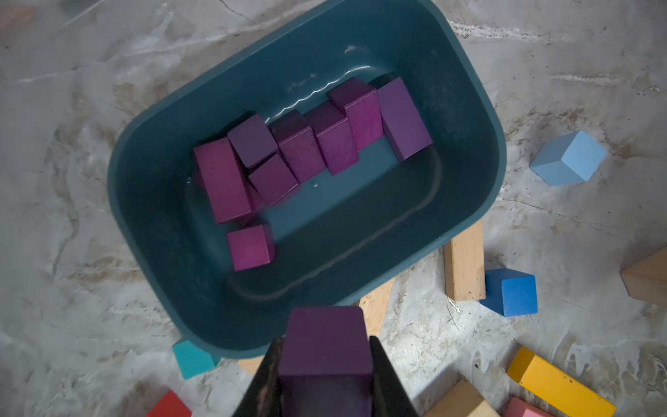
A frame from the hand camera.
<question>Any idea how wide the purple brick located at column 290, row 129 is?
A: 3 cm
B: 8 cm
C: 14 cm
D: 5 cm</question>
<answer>A</answer>
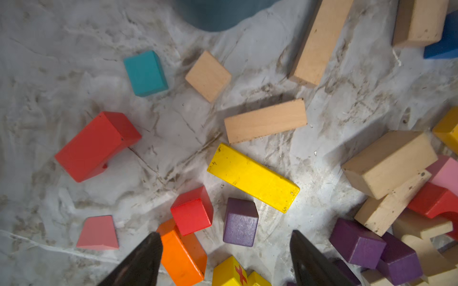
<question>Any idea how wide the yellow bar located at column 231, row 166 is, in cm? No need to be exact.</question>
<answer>3 cm</answer>
